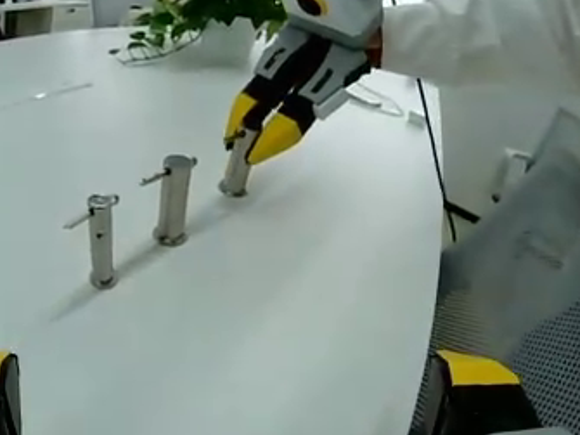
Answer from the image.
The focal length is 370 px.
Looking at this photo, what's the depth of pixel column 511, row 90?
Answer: It's about 1.929 meters away.
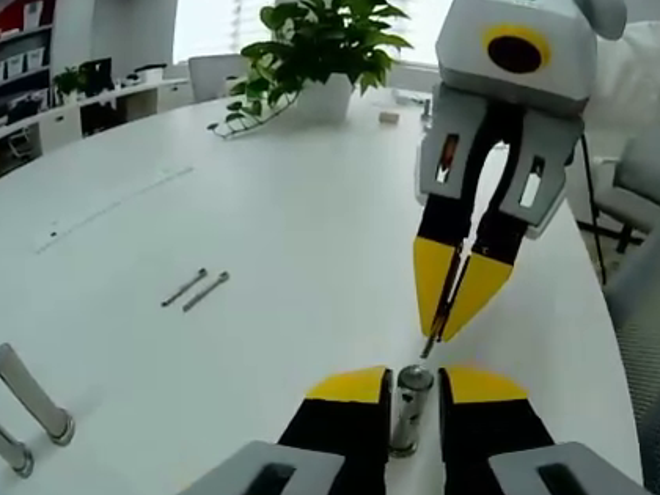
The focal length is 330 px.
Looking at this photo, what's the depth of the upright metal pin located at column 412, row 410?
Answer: It's about 0.125 meters away.
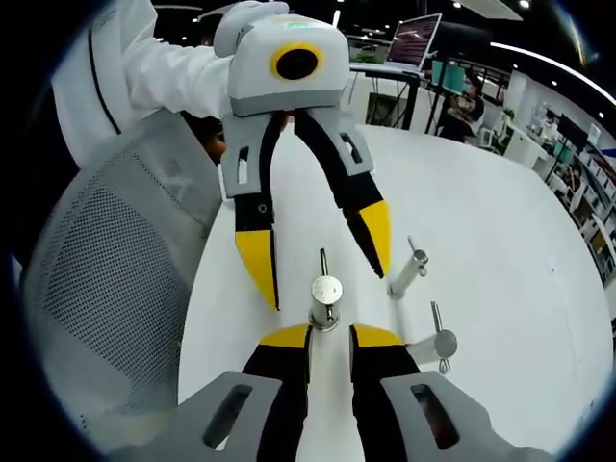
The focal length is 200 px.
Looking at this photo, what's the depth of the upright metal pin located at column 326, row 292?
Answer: It's about 0.120 meters away.
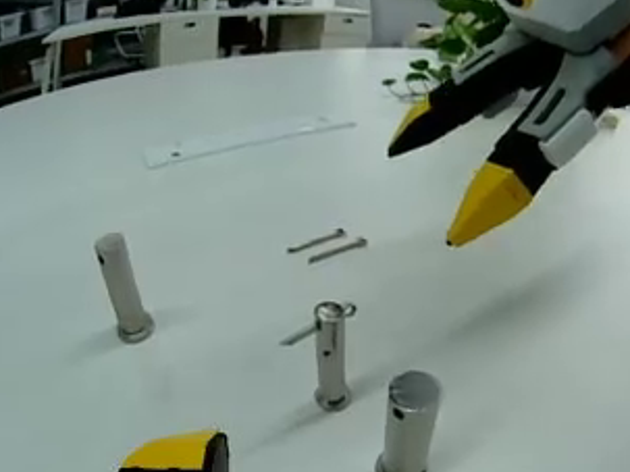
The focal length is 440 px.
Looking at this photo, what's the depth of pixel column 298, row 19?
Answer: It's about 3.244 meters away.
